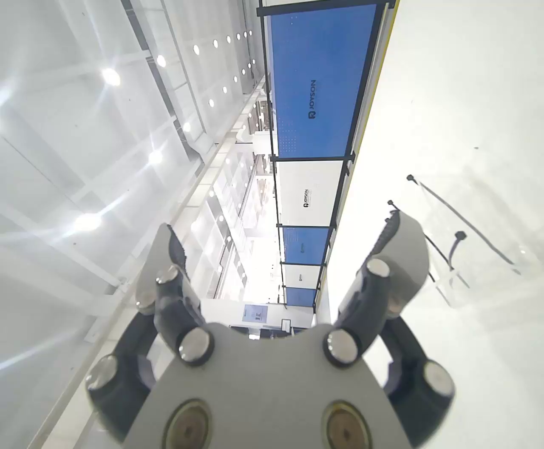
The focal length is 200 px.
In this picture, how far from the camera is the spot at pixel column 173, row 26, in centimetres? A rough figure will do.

~348 cm.

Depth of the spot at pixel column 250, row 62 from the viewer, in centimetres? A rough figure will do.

~634 cm.

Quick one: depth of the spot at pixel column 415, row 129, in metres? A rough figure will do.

~0.25 m.

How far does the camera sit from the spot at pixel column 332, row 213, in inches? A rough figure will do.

~120 in.

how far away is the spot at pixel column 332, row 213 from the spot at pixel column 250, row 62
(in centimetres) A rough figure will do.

~627 cm.

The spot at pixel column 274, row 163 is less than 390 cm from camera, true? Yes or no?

Yes.

